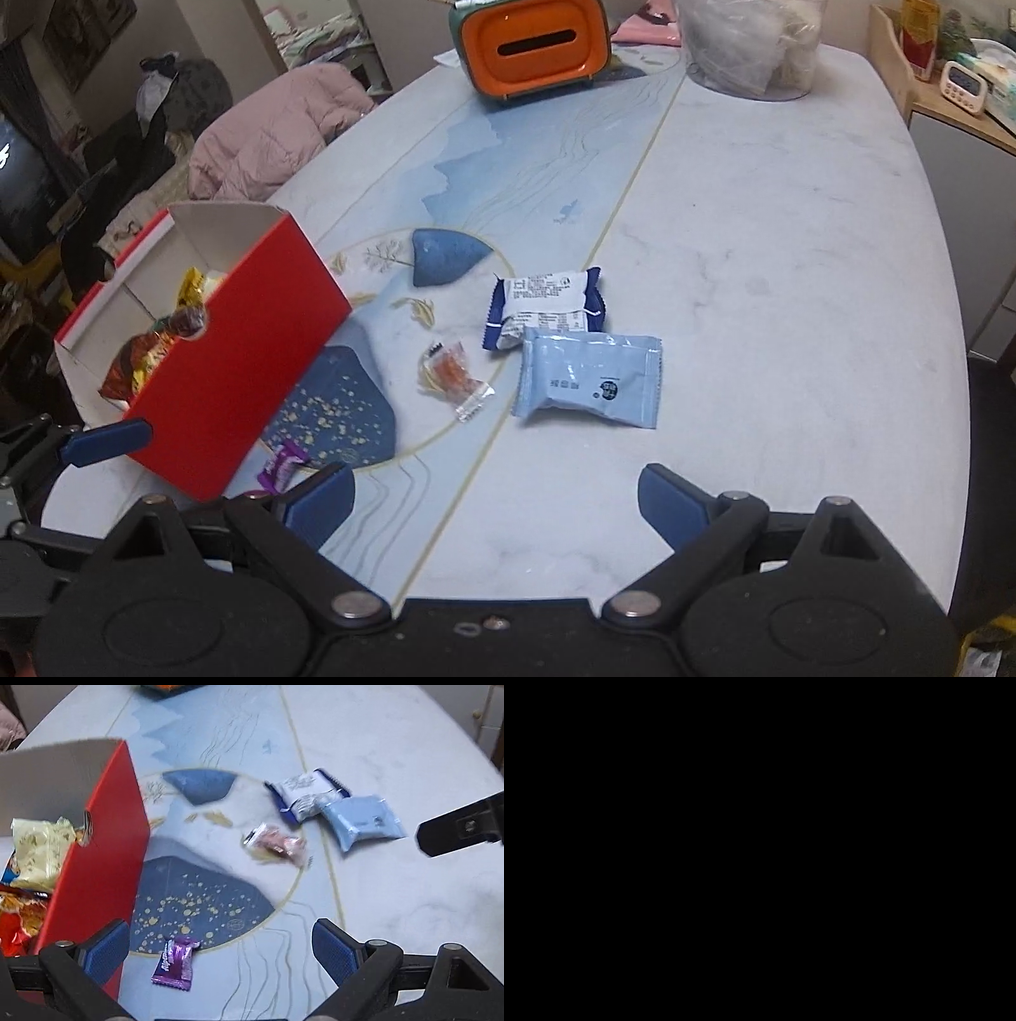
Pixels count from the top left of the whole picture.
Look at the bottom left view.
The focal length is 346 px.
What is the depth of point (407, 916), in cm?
25.6
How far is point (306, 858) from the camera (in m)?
0.31
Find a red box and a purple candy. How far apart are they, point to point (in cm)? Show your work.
Red box: at (96, 866), depth ≈ 21.8 cm
Purple candy: at (175, 963), depth ≈ 23.9 cm
Offset in the image plane ≈ 8.7 cm
Depth offset = 23.9 − 21.8 = 2.1 cm
Total distance = √(offset in the image plane² + depth offset²) = √(8.7² + 2.1²) = 8.9 cm
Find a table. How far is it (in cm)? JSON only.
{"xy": [410, 765], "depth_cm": 40.3}
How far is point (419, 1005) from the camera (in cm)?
5.9
